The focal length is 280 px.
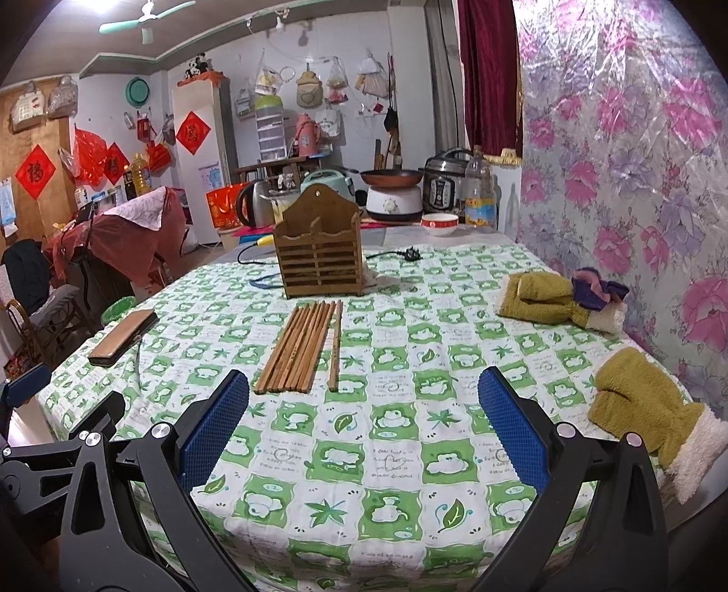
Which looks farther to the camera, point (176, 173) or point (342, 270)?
point (176, 173)

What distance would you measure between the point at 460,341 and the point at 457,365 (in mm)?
47

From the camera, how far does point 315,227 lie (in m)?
0.47

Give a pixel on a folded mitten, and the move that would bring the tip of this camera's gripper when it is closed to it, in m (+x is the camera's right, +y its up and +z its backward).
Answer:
(542, 298), offset (0.253, 0.026, -0.214)

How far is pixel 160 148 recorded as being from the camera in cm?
211.4

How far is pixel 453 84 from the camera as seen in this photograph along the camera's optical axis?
6.217 feet

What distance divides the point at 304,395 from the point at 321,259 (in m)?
0.25

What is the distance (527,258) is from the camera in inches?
23.26

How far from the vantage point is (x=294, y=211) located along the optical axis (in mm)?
497

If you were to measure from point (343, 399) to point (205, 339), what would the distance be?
0.844ft

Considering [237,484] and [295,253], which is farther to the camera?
[295,253]

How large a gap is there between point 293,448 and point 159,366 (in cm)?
26.0

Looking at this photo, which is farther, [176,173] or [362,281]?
[176,173]

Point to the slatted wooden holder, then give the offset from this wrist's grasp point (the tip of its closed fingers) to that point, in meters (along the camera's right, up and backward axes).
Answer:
(321, 255), offset (-0.074, 0.098, -0.343)

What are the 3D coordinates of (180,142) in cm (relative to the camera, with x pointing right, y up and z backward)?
(-178.7, 145.1, -200.4)

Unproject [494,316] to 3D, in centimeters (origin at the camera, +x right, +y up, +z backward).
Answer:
(19.7, -3.8, -39.1)

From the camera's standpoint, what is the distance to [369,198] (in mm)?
1073

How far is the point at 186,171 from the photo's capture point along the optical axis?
85.91 inches

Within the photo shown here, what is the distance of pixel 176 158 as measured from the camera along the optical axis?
2298 millimetres
